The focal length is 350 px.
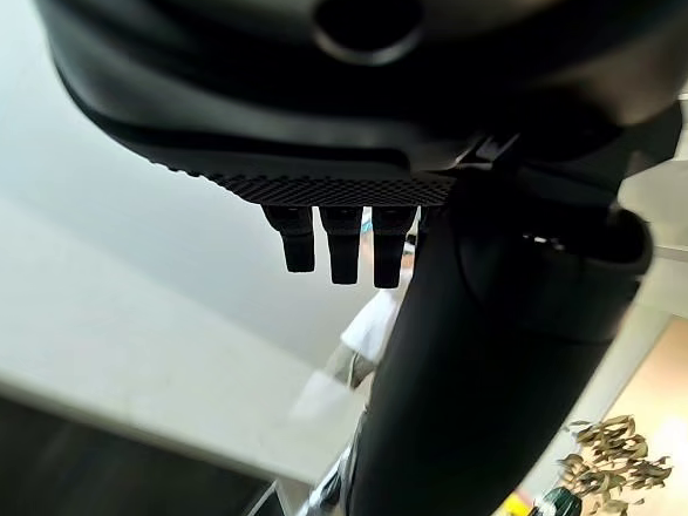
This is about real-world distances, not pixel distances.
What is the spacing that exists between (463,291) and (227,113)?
0.046 metres

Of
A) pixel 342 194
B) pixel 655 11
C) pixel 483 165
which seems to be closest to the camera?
pixel 655 11

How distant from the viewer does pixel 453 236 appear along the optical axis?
0.200 feet

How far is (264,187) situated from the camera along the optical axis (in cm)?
7.7

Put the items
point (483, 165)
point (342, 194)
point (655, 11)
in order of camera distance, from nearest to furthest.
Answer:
point (655, 11) < point (483, 165) < point (342, 194)

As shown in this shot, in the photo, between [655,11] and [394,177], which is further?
[394,177]

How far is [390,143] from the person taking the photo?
5.4 cm

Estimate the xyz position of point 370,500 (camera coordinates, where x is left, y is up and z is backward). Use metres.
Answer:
(-0.007, -0.061, -0.087)

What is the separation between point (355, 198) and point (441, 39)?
43mm

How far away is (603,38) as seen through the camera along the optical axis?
0.040 metres

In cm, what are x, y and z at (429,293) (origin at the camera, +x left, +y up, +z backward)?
(-1.6, -0.7, -6.5)

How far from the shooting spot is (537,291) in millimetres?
55

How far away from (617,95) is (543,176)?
0.014 metres

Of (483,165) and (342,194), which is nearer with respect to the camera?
(483,165)

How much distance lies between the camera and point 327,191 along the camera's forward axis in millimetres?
79

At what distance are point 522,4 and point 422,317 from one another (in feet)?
0.159

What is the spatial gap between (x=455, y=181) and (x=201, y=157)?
0.043 m

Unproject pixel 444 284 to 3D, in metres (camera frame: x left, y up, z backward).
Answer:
(-0.018, -0.005, -0.062)

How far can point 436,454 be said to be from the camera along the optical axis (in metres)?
0.072

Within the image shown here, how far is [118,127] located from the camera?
5.6 cm

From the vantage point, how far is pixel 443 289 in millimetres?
63

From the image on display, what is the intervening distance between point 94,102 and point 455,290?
61mm

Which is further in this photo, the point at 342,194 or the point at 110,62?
the point at 342,194
